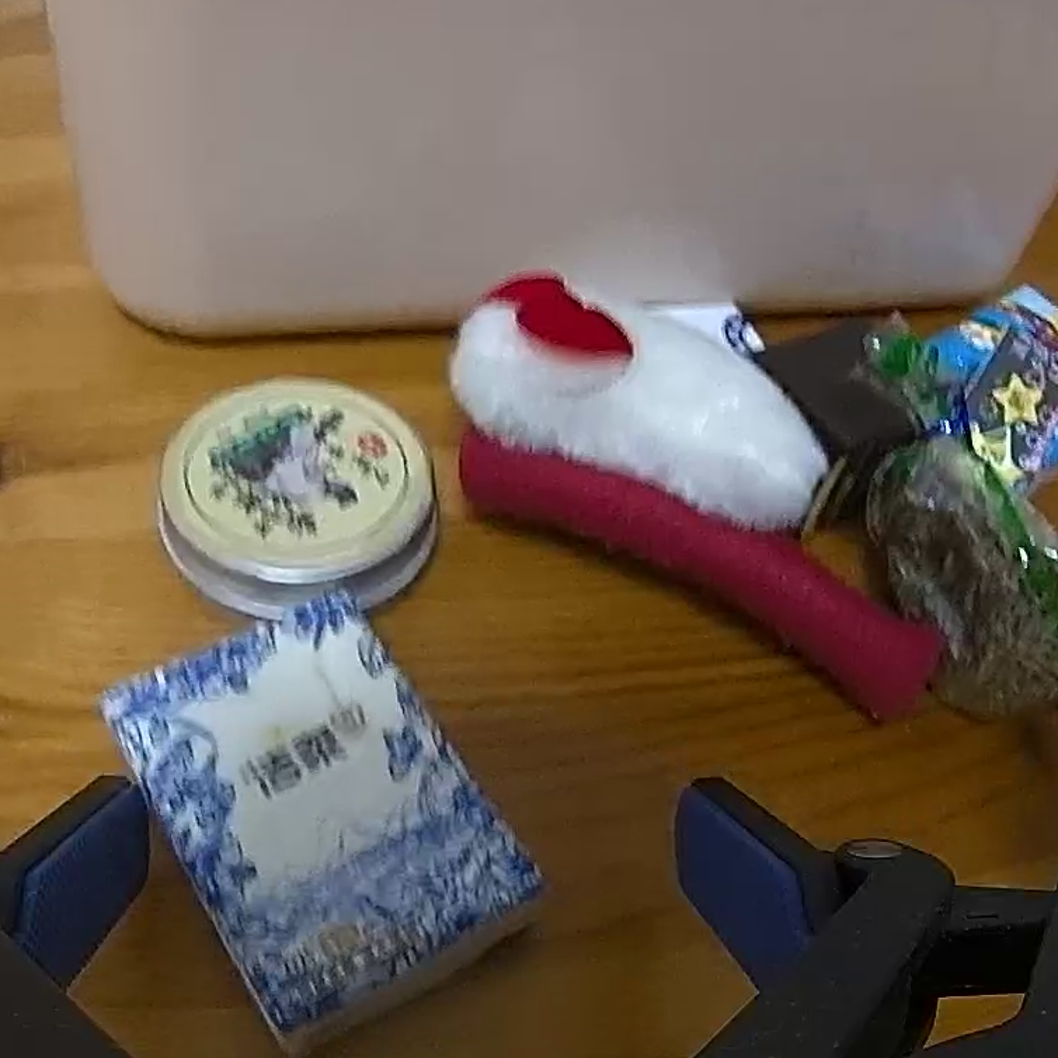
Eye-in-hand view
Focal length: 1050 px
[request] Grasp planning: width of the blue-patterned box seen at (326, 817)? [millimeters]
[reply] 46
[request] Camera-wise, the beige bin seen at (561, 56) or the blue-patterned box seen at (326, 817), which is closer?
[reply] blue-patterned box
